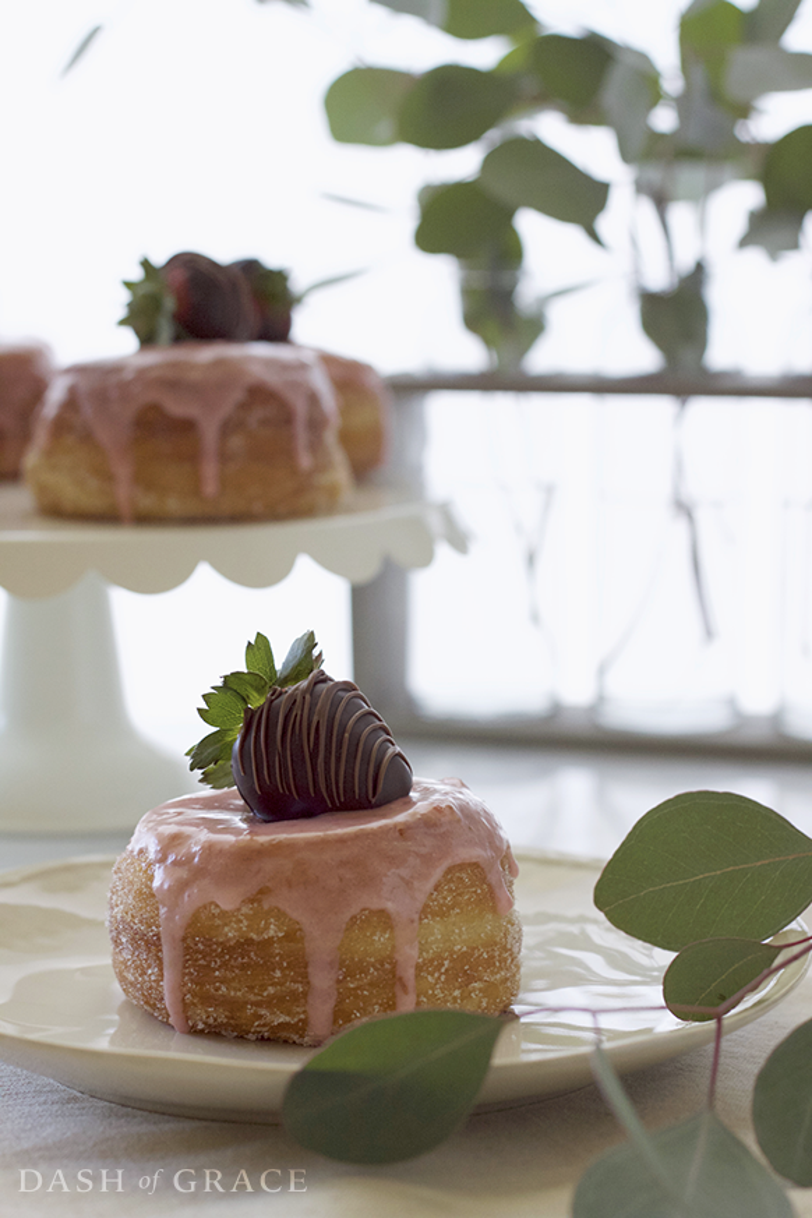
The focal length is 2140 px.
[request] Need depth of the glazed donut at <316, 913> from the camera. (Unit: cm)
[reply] 44.1 cm
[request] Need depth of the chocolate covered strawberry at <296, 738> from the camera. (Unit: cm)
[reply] 44.8 cm
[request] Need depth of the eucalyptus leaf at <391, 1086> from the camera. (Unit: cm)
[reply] 37.2 cm
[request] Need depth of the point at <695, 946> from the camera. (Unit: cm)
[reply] 41.2 cm
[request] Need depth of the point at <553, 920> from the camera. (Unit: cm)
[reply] 51.0 cm
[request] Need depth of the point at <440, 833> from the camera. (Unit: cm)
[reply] 45.2 cm
